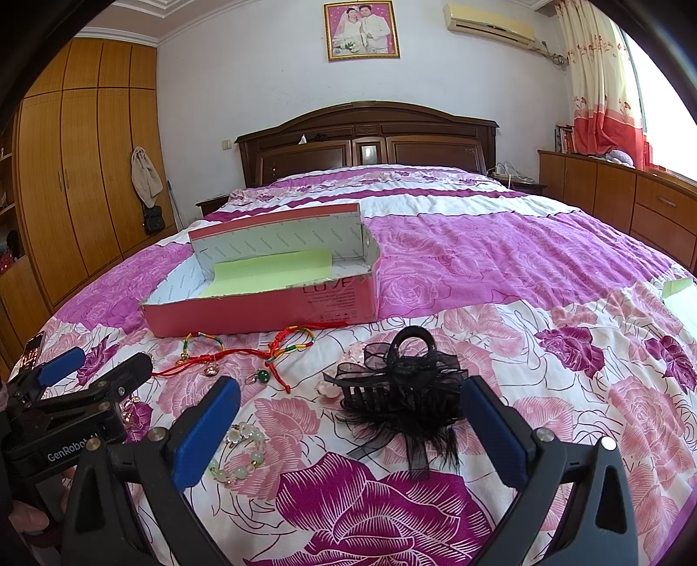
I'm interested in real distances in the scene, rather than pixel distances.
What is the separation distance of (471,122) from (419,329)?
7.064 feet

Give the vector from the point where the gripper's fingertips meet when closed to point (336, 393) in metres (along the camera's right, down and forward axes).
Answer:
(-0.010, 0.028, 0.052)

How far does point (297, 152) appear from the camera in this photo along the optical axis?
1.738 meters

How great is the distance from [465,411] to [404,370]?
0.052 m

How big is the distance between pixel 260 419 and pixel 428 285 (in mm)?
220

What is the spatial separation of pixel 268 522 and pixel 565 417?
0.190 meters

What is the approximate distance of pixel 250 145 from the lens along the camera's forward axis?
1.760 meters

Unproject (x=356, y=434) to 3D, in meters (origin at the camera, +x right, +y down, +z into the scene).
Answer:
(0.005, 0.081, 0.149)

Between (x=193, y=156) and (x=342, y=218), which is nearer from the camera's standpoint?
(x=342, y=218)

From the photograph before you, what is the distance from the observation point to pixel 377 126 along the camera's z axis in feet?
5.458

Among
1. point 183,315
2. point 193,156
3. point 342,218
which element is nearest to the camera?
point 183,315

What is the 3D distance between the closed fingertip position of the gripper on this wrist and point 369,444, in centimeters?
5.0

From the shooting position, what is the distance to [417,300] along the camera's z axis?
0.277 meters

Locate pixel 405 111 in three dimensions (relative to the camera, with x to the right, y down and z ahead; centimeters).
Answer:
(41.6, -141.4, 158.0)

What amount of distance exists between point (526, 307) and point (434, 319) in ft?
0.345

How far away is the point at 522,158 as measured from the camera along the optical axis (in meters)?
1.650

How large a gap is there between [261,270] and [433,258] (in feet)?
0.820

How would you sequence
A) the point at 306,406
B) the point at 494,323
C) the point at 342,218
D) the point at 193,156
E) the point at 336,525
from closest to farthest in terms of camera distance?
1. the point at 336,525
2. the point at 306,406
3. the point at 494,323
4. the point at 342,218
5. the point at 193,156

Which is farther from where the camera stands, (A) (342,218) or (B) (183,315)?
(A) (342,218)

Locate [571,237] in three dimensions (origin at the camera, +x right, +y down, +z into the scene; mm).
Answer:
(465, -135, 404)

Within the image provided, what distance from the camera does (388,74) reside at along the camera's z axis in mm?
1448

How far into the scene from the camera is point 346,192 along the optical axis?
3.352 feet

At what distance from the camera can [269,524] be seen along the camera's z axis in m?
0.096

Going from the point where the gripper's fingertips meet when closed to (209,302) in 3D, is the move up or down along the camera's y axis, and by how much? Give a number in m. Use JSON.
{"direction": "up", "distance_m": 0.036}

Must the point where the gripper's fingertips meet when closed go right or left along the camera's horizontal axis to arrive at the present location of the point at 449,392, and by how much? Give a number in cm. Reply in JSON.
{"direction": "right", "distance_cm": 5.3}

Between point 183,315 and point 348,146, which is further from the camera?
point 348,146

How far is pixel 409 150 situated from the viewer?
1.662m
